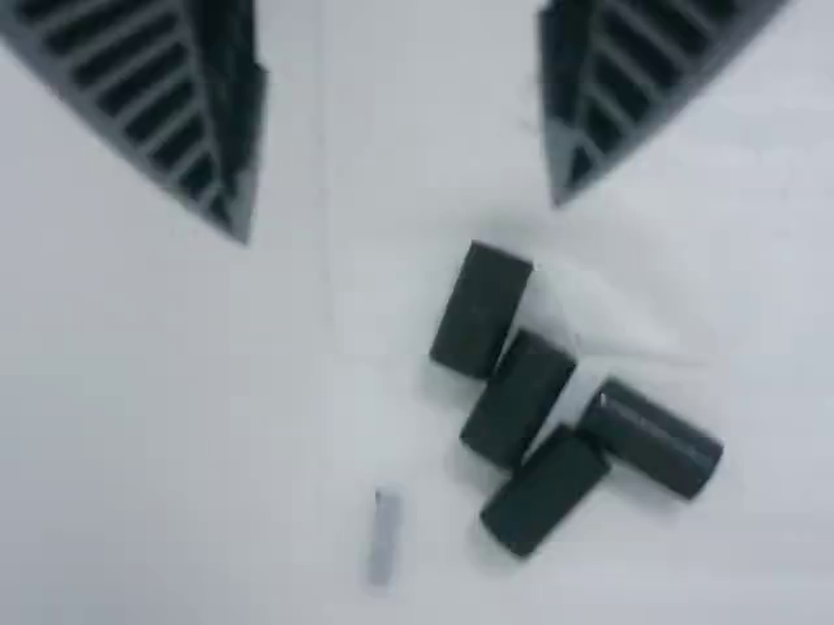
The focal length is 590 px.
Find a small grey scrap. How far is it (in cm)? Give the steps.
Position in the image: (386, 534)
Edge pixels: (378, 586), (389, 492)
Apparent span = sqrt((389 - 378)^2 + (586 - 492)^2) = 95 px
Actual span: about 4.8 cm
Depth = focal length * actual span / apparent span = 590 * 4.8 / 95 = 29.8 cm
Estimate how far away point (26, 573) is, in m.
0.326
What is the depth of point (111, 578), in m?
0.321
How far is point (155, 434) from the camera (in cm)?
32.7
